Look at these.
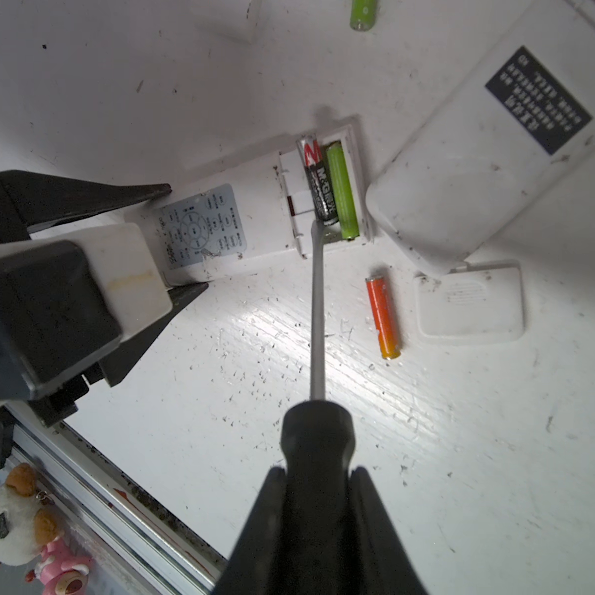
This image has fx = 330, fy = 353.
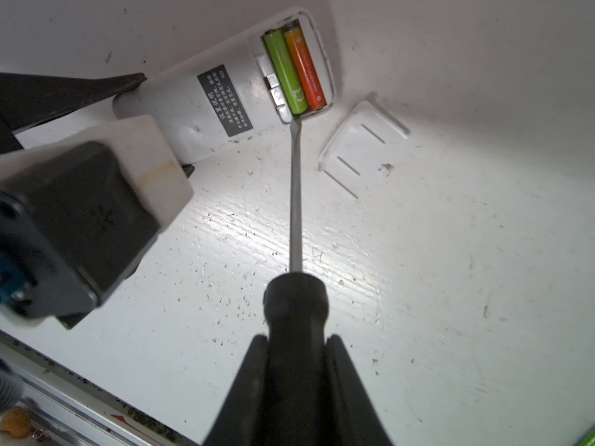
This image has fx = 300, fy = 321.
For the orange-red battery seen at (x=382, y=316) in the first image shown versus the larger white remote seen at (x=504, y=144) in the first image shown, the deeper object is the orange-red battery.
